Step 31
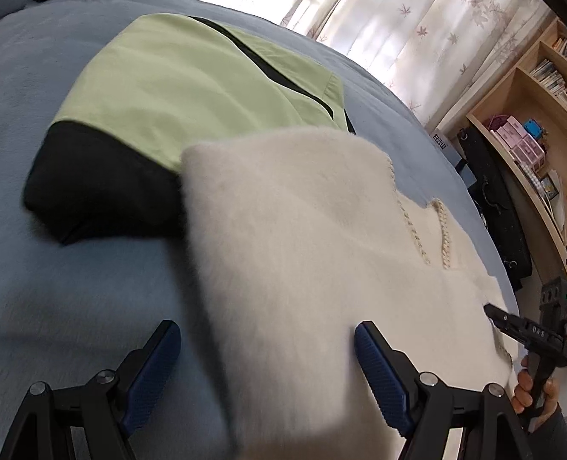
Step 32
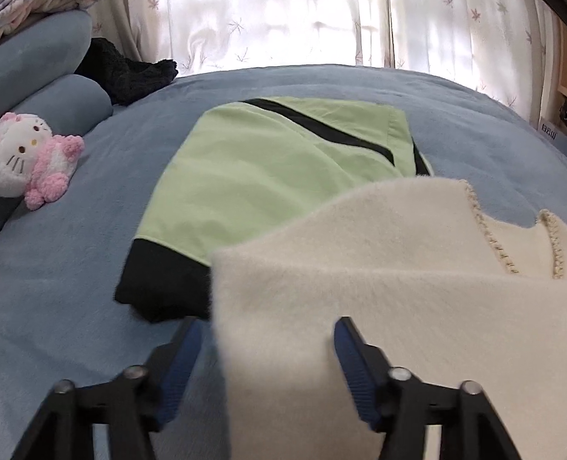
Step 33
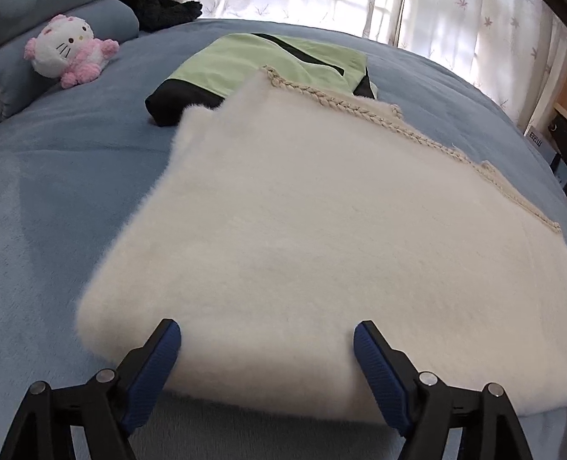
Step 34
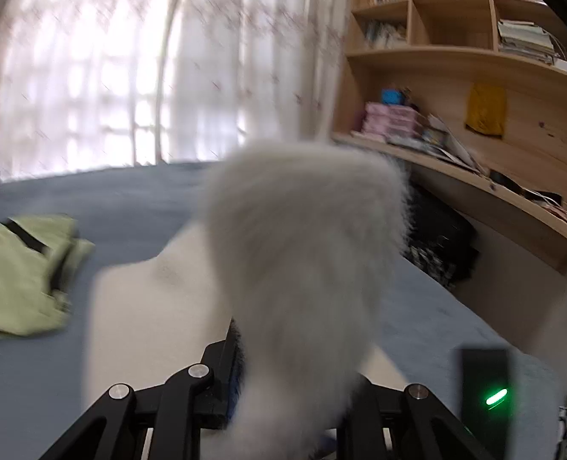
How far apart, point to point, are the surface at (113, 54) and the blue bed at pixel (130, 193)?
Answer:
77.1 cm
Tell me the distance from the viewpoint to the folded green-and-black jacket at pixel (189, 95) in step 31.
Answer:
15.0 cm
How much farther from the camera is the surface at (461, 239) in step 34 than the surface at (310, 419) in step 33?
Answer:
68.8 cm
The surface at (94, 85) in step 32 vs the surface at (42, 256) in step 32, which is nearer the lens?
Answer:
The surface at (42, 256) in step 32
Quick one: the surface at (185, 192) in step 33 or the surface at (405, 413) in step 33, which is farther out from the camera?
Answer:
The surface at (185, 192) in step 33
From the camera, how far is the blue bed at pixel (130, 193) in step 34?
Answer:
71.0 cm
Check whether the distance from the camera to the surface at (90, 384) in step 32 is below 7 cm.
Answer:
No
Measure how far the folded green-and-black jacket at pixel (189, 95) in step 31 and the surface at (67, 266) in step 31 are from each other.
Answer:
12.8 cm
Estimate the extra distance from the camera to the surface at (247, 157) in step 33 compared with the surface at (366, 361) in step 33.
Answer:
9.3 cm
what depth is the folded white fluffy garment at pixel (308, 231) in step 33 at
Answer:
15.5 cm
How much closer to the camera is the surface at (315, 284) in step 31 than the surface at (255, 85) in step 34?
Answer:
105.9 cm
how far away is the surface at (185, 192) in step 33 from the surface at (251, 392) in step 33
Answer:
12.1 cm
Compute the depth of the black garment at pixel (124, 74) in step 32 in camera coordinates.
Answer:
67.5 cm
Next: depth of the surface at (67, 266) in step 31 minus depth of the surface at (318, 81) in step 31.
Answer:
-20.7 cm
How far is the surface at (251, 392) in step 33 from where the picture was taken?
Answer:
9.6 cm
